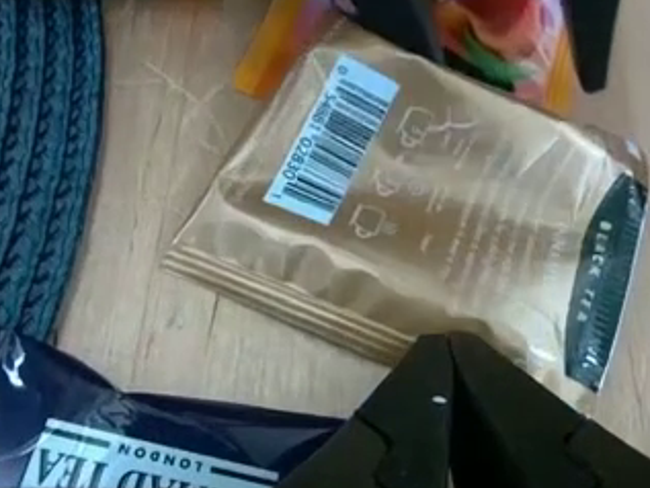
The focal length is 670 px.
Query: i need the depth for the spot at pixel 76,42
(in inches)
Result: It's 5 inches away.
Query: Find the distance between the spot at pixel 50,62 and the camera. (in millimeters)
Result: That's 119 millimeters.
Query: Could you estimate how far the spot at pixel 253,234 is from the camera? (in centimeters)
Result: Estimated at 11 centimeters.
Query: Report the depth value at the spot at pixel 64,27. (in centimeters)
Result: About 12 centimeters from the camera.
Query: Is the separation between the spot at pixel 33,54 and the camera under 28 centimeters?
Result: yes
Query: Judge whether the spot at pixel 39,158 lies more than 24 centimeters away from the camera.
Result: no
